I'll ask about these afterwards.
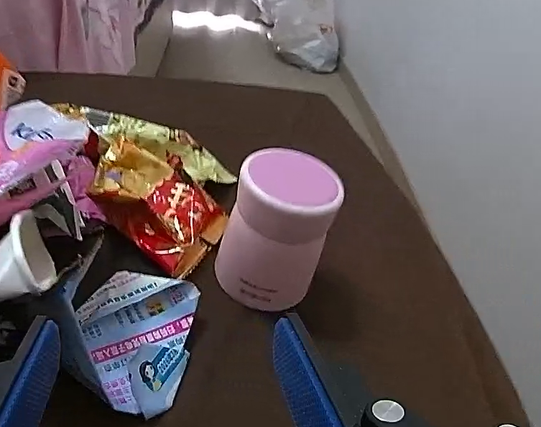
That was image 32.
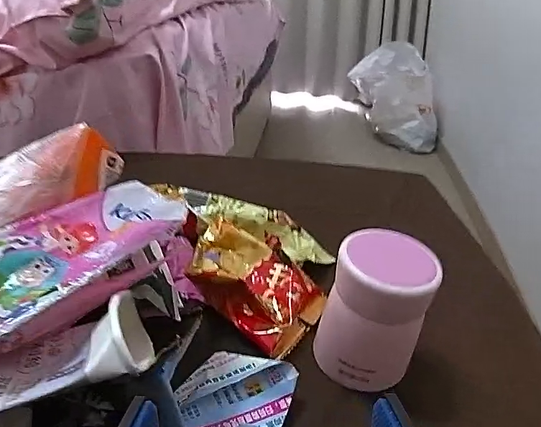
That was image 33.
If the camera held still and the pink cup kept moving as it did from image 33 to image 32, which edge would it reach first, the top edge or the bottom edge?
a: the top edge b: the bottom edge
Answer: a
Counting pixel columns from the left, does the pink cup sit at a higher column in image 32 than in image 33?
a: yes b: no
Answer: b
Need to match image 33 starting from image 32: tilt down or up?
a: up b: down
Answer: a
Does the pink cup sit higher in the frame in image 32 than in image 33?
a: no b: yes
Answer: b
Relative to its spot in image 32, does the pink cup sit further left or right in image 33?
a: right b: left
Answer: a
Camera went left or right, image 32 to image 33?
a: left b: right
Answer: a
